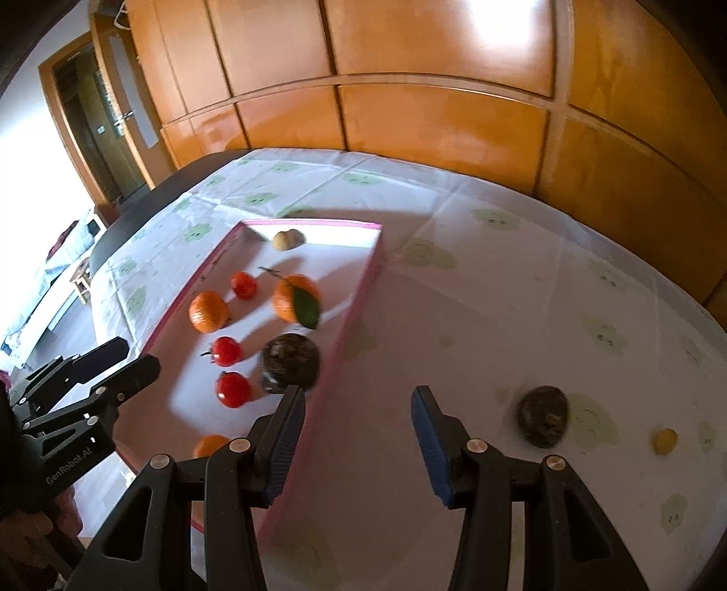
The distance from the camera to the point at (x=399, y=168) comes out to 40.5 cm.
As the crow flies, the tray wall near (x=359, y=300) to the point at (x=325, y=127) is 46.8 cm.
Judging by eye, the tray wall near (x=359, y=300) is 23.4 cm from the camera.
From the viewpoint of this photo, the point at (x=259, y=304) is 26.5 cm away.
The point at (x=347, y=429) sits 18.7 cm from the camera.
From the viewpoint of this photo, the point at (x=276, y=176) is 45.6 cm away.
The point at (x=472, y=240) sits 28.6 cm from the camera.
